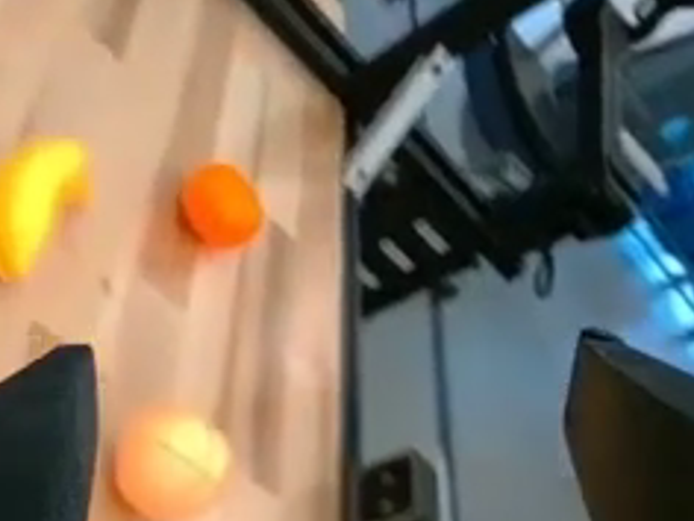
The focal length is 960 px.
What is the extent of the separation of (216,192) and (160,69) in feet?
0.424

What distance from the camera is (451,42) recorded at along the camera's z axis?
0.856m

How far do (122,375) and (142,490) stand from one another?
0.073 metres

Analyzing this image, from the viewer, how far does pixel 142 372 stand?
483 mm

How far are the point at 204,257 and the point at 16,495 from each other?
1.661 feet

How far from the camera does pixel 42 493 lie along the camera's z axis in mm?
84

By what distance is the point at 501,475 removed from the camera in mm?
3064

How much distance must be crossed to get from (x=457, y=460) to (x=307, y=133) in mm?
2213

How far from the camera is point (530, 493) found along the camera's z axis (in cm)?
318.6

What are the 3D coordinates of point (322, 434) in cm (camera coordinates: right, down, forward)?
(-1.8, 10.8, 60.2)

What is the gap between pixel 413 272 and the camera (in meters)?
1.030

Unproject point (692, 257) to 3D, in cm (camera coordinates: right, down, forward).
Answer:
(165.1, -2.1, 482.8)

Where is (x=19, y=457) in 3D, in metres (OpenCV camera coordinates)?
(-0.028, 0.017, 0.078)

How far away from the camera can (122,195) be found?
1.761 feet

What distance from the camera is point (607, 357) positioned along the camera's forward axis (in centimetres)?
10.2

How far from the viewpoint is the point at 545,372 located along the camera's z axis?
3824mm

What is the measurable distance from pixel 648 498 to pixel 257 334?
507 millimetres

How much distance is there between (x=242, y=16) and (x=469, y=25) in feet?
0.653
